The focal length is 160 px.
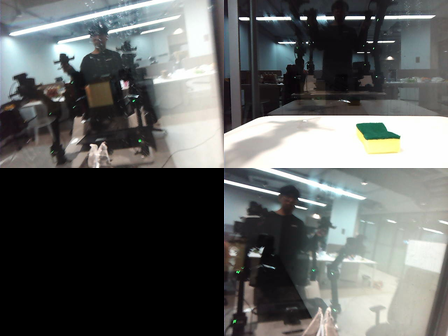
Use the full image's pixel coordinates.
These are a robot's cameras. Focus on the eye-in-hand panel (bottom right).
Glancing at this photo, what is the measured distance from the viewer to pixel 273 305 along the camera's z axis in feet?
4.101

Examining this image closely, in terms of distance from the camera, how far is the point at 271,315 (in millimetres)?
1144

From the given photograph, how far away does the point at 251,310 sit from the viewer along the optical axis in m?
1.194

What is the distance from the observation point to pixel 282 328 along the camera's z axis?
1.070 metres

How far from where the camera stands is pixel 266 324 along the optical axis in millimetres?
1081

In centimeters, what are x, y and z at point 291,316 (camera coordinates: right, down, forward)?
(-33.8, 45.9, 114.1)

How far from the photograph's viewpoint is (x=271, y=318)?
1.139 meters

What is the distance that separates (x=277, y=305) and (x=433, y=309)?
42.05 inches

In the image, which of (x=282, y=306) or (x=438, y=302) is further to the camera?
(x=282, y=306)

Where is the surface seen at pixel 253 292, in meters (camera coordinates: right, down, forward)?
(-0.734, 0.340, 1.367)

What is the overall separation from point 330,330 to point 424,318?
0.829 meters

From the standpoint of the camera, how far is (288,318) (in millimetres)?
1135

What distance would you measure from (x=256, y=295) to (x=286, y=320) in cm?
38.4

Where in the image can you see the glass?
[371, 273]

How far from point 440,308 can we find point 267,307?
3.683ft

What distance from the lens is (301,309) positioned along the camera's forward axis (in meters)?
1.248

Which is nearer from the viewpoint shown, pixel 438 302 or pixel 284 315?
pixel 438 302
